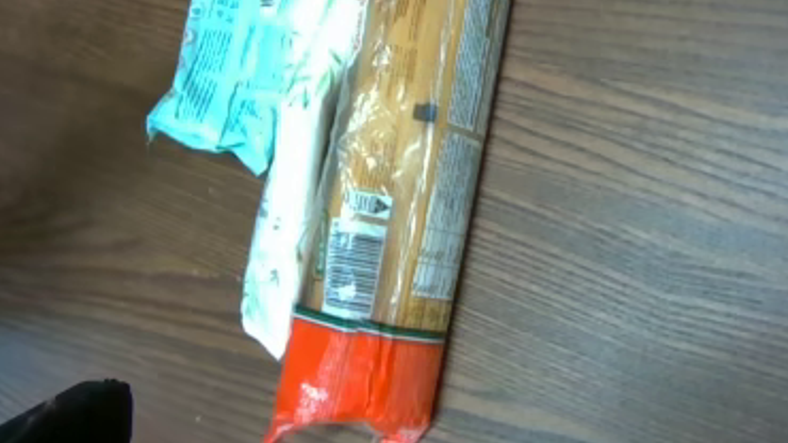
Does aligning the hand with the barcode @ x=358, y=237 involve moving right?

Nope.

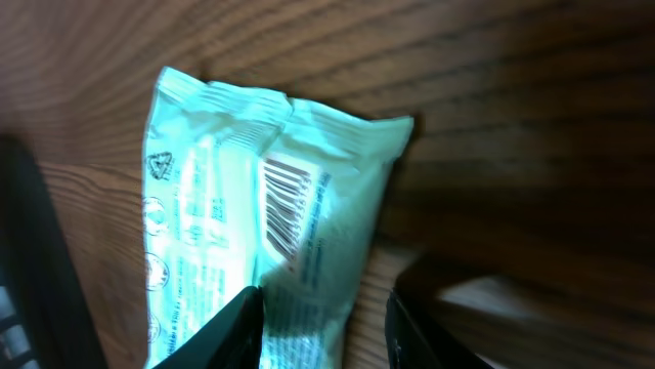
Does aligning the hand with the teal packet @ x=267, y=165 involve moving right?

Nope.

